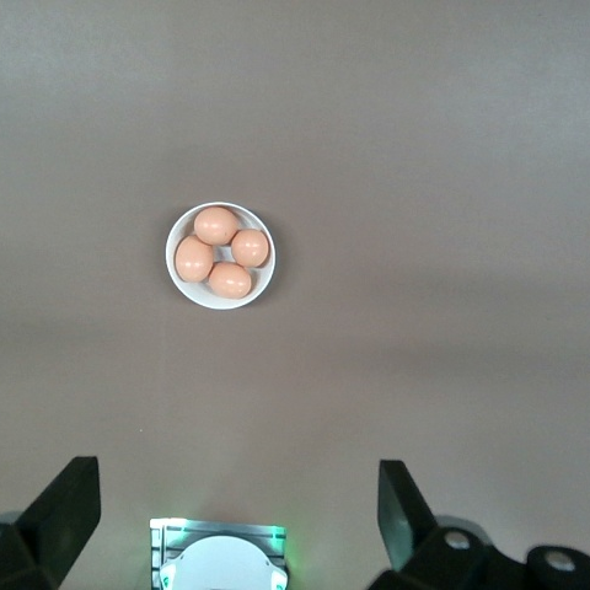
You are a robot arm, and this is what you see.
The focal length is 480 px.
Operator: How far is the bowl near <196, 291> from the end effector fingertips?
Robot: Roughly 0.390 metres
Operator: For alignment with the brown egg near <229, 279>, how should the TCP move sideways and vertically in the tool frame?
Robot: Left by 0.036 metres, then up by 0.036 metres
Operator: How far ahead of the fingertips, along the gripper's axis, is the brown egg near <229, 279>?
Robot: Roughly 0.371 metres
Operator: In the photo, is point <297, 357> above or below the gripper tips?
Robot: Above
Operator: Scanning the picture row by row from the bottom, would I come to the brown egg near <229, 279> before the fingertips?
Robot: No
